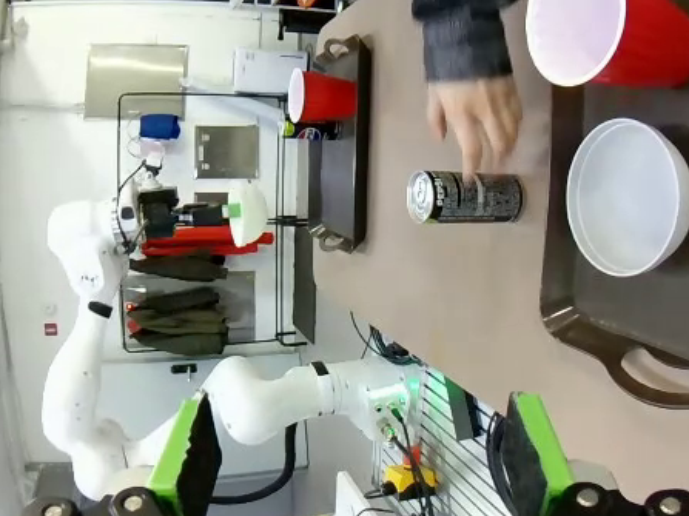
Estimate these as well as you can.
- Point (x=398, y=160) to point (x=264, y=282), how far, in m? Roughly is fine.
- About 3.98 meters
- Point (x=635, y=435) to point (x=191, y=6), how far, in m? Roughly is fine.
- About 4.71 meters
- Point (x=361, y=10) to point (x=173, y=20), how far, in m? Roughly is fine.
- About 3.89 meters
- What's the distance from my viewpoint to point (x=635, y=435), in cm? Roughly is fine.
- About 41 centimeters
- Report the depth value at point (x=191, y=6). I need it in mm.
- About 4258 millimeters
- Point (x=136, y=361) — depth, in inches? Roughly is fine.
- About 176 inches
